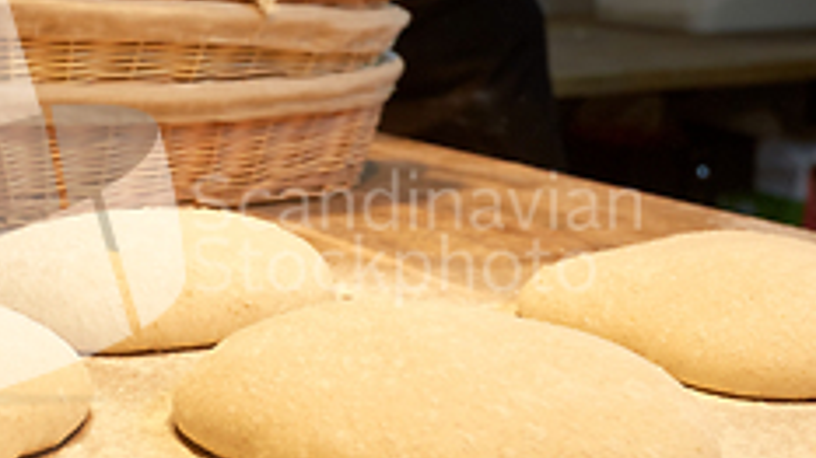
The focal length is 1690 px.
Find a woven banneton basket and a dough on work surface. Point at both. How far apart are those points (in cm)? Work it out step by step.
Woven banneton basket: at (131, 36), depth ≈ 96.2 cm
Dough on work surface: at (450, 414), depth ≈ 69.3 cm
Difference across the image ≈ 22.8 cm
Depth difference = 96.2 − 69.3 = 26.9 cm
Straight-line distance = √(difference across the image² + depth difference²) = √(22.8² + 26.9²) = 35.3 cm
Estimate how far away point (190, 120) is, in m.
1.00
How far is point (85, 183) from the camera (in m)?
1.00
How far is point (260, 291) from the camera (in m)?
0.84
